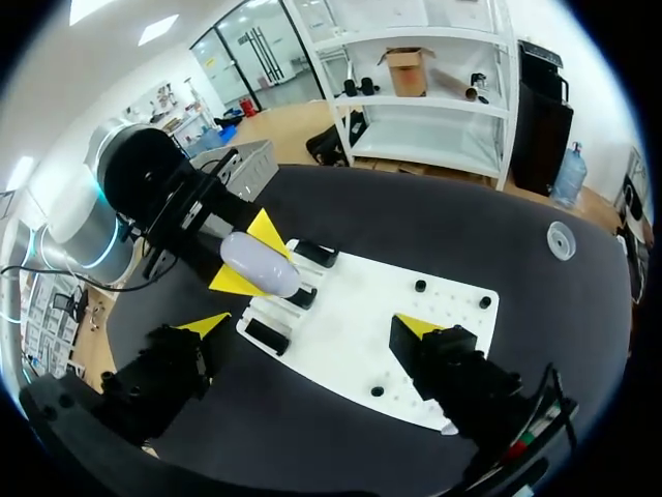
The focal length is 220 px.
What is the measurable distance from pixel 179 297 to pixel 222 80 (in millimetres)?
4502

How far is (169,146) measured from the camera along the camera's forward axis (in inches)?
4.95

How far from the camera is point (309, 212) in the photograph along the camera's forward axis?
363 mm

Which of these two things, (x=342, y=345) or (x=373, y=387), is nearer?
(x=373, y=387)

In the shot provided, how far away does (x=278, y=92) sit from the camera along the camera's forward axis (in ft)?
10.297

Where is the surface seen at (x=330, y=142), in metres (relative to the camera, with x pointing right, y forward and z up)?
(0.096, 1.616, 0.788)

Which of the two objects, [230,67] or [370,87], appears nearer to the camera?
[370,87]

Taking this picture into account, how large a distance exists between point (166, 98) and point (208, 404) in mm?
4585

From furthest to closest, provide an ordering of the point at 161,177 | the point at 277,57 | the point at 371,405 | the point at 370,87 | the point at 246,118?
1. the point at 246,118
2. the point at 277,57
3. the point at 370,87
4. the point at 371,405
5. the point at 161,177

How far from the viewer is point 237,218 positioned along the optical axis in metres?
0.153

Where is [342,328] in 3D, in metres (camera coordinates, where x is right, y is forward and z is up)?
(0.027, 0.227, -0.096)

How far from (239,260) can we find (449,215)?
0.278 m

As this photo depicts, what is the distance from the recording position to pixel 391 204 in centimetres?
31.7

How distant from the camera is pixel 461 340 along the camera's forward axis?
61 millimetres

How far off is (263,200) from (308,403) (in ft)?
1.217

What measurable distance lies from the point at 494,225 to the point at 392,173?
0.197 metres

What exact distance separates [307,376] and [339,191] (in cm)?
29.2

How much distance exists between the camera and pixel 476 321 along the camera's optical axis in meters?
0.177

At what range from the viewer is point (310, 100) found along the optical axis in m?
3.094

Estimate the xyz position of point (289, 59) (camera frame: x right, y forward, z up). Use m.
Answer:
(-0.457, 2.518, 2.844)

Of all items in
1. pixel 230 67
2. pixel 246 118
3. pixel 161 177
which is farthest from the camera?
pixel 246 118

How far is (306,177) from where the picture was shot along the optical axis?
43.1cm
